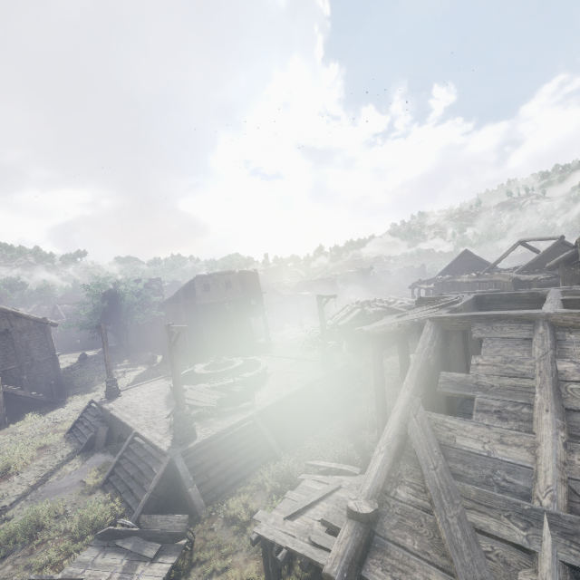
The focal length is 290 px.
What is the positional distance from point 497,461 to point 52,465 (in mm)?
18738

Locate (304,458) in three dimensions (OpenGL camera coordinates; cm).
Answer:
(62, -702, -1211)

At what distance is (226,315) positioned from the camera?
34250mm

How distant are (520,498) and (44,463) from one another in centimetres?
1959

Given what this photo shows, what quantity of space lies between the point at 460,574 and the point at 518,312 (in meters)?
5.70

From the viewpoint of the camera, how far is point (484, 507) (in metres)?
4.45

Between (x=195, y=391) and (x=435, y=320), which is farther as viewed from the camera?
(x=195, y=391)

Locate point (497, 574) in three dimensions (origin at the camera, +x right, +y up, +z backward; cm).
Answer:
(276, -377, -385)

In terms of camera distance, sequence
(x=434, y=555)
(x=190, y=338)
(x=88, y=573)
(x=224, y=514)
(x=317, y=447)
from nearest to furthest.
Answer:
(x=434, y=555) → (x=88, y=573) → (x=224, y=514) → (x=317, y=447) → (x=190, y=338)

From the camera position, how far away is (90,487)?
12.1 m

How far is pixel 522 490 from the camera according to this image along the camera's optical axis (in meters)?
4.47

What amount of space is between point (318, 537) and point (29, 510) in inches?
420

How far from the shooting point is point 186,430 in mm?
11695

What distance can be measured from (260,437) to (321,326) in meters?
8.22

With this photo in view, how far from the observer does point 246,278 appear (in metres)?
34.9

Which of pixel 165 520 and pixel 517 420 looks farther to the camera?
pixel 165 520

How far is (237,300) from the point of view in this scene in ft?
107

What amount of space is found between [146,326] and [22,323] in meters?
20.8

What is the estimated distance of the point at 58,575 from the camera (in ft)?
22.5

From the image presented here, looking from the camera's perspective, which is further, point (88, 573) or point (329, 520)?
point (88, 573)

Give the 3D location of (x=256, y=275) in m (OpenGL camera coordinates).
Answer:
(-4.00, 1.70, -35.03)

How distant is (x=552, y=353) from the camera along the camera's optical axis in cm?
597

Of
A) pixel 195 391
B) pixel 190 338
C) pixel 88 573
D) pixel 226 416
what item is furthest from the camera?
pixel 190 338
